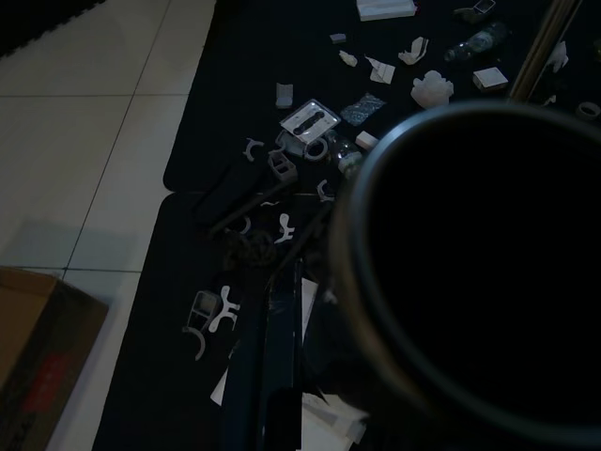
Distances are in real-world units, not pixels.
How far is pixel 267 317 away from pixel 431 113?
5.4cm

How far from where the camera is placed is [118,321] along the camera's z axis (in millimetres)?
725

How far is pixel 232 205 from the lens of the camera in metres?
0.795

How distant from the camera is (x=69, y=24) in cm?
120.6

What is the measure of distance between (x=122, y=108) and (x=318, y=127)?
1.779 ft

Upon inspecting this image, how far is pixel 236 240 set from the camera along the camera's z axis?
0.742 metres

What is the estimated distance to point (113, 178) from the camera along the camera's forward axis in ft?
2.924

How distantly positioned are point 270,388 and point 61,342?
70.3 cm

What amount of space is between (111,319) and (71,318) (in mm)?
97

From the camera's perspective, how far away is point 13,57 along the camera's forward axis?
113.9 centimetres

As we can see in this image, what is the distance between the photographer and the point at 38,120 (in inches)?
39.48

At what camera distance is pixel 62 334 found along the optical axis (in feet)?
2.030

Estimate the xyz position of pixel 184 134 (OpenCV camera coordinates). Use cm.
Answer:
(-31.0, -22.9, 94.3)

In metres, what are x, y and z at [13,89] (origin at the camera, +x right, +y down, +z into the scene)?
(-0.848, -0.392, 1.067)

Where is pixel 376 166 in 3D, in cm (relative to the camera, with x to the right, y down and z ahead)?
(1.2, -1.0, 6.5)

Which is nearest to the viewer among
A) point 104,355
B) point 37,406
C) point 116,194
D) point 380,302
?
point 380,302

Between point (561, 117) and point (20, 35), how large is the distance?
5.142 feet

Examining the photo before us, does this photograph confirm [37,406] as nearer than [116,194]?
Yes

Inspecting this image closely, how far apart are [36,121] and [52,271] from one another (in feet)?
1.564

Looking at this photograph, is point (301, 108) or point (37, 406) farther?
point (301, 108)

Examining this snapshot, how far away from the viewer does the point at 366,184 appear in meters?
0.062

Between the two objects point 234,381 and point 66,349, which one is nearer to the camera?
point 234,381

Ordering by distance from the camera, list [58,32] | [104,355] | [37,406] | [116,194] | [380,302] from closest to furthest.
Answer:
[380,302] → [37,406] → [104,355] → [116,194] → [58,32]
